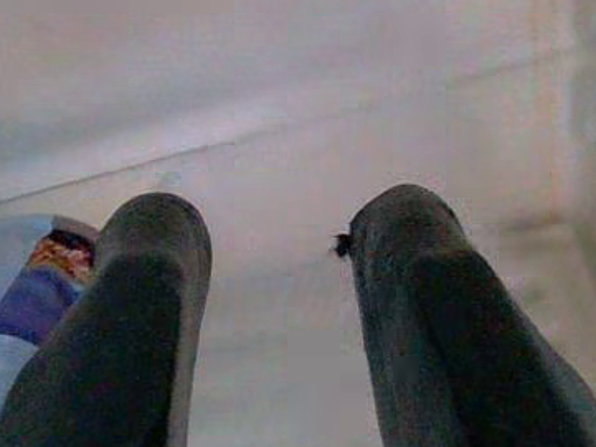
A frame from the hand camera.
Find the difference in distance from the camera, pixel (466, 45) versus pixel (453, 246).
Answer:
8.4 inches
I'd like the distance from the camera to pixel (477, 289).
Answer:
2.9 inches
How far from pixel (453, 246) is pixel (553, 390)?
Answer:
0.9 inches
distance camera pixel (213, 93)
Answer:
12.4 inches
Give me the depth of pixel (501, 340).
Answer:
2.7 inches
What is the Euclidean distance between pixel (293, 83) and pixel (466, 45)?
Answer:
3.1 inches
